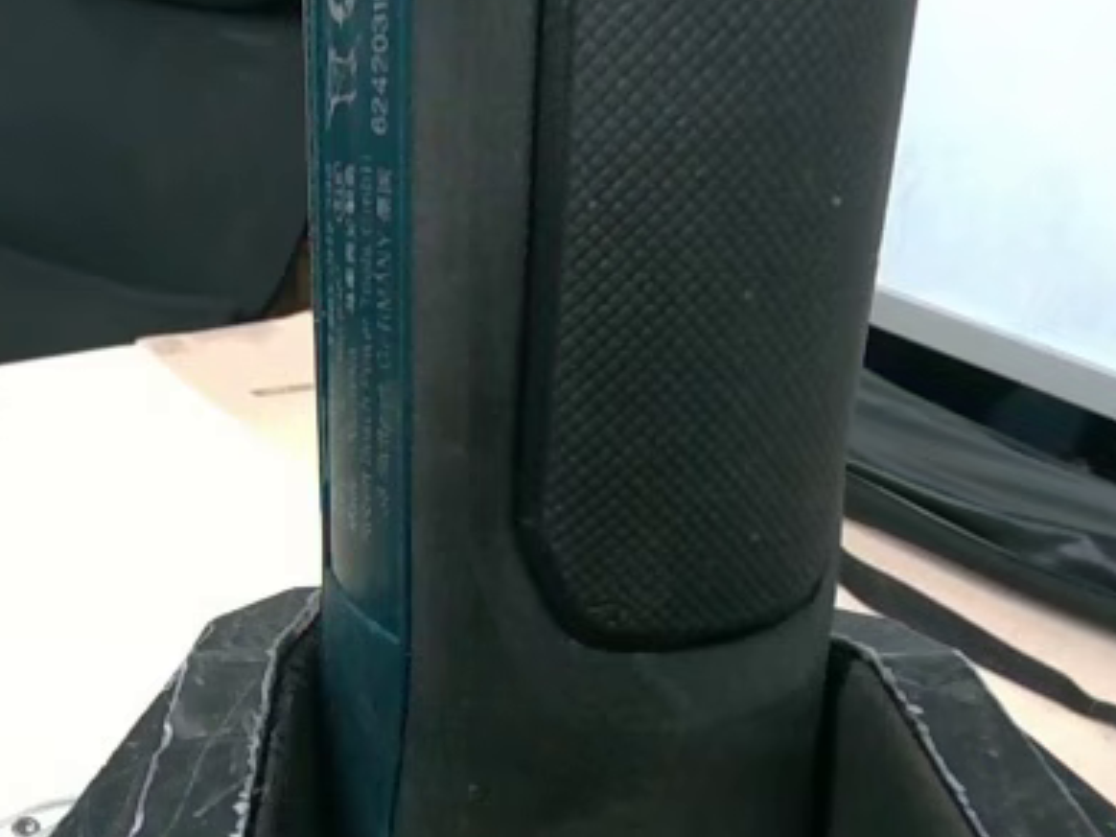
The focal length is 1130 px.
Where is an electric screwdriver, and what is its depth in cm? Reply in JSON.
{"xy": [614, 38], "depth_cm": 5.8}
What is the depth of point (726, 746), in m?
0.07
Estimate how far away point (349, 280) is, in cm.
6.5
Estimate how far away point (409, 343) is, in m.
0.06
